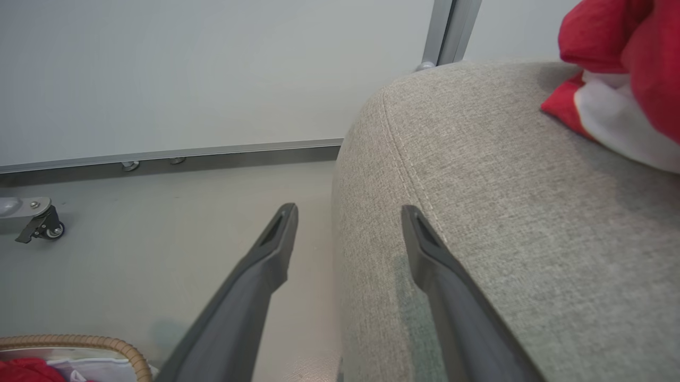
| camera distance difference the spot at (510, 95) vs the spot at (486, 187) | 39mm |
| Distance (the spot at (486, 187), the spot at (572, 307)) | 58mm |
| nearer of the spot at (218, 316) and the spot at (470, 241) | the spot at (218, 316) |
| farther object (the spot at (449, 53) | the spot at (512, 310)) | the spot at (449, 53) |
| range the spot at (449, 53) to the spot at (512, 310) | 500mm |
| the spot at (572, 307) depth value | 86mm |
